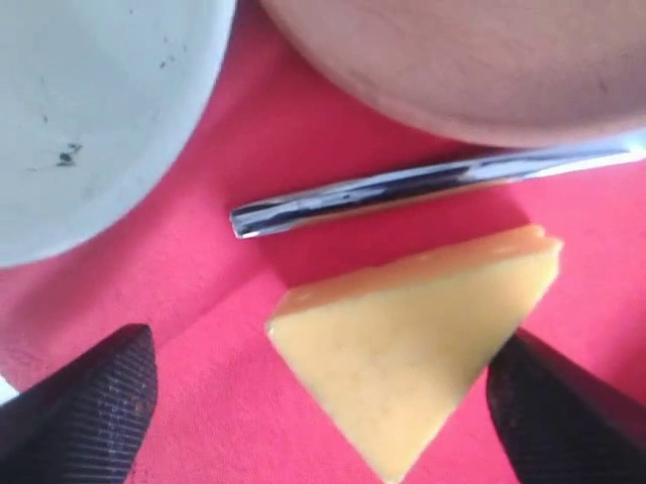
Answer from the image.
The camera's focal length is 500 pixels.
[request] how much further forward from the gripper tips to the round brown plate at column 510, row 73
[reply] About 0.028 m
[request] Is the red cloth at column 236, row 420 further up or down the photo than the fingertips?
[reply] Down
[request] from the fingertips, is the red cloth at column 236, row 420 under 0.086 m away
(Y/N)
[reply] Y
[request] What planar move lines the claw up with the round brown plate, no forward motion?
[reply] Right: 0.046 m; up: 0.065 m
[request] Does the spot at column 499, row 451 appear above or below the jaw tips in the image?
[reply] Below
